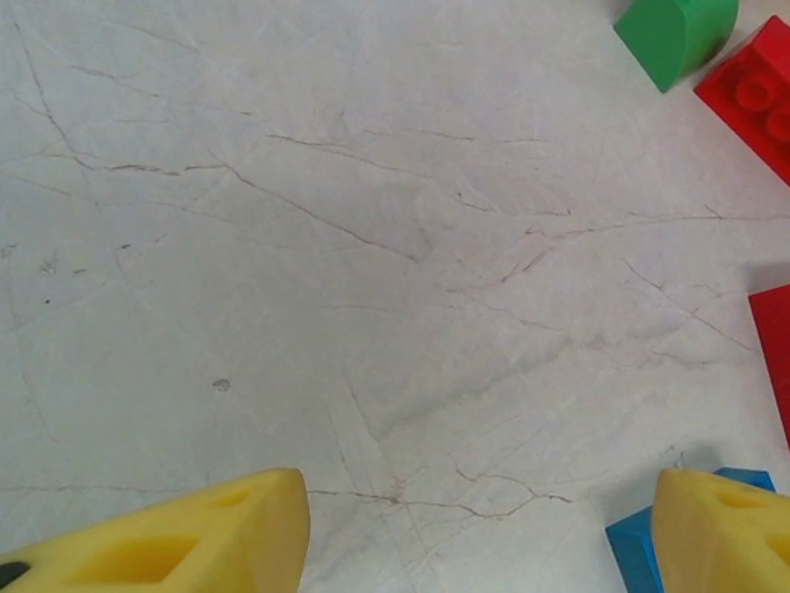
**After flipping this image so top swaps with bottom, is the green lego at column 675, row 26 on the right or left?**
right

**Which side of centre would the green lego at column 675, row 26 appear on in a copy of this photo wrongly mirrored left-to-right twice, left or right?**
right

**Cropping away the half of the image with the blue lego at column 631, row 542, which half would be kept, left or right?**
left

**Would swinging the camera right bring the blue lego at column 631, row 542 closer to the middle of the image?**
yes

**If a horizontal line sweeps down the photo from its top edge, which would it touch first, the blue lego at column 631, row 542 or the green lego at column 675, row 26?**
the green lego

